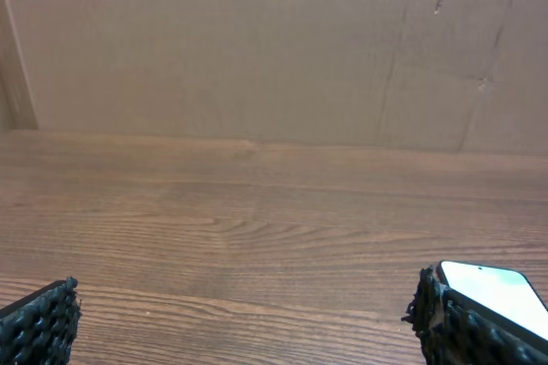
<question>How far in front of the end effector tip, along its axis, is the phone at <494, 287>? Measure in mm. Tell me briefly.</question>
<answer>Still 159mm.</answer>
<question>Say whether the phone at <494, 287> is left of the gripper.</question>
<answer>No.</answer>
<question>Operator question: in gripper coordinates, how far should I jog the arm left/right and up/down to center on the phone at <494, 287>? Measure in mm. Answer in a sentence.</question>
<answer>The gripper should go 241mm to the right and 148mm down.</answer>
